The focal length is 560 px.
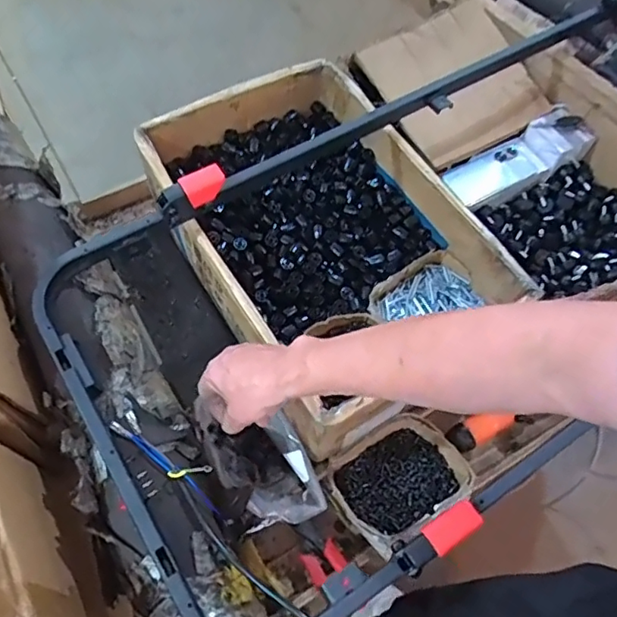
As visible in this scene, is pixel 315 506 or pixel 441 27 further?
pixel 441 27

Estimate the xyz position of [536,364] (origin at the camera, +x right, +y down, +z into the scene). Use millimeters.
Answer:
(164, 41, 407)

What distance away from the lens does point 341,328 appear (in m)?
0.799

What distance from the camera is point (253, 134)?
3.073ft

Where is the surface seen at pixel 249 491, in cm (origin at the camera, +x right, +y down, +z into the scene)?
(-6.9, 21.6, 66.3)

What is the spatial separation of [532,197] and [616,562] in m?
1.094

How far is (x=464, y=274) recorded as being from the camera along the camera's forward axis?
2.761 ft

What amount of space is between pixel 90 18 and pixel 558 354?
7.377 ft

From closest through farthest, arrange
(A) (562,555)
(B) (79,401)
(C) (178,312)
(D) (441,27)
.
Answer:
(B) (79,401), (C) (178,312), (D) (441,27), (A) (562,555)

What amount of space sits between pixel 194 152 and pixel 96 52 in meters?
1.485

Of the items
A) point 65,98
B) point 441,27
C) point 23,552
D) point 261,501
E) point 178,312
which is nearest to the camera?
point 23,552

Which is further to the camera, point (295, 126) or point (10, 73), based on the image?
point (10, 73)

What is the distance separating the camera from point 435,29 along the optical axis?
106.4 cm

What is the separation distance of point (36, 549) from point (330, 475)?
36.2 cm

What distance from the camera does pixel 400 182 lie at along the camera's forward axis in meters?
0.893

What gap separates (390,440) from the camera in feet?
2.605

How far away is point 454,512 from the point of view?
519mm

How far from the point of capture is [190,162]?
2.919 ft

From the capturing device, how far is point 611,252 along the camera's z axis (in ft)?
2.998

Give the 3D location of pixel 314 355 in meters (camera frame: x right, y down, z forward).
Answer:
(0.006, 0.045, 0.528)

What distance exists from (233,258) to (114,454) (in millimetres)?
378

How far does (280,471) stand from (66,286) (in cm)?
37.9

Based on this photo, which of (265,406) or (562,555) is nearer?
(265,406)
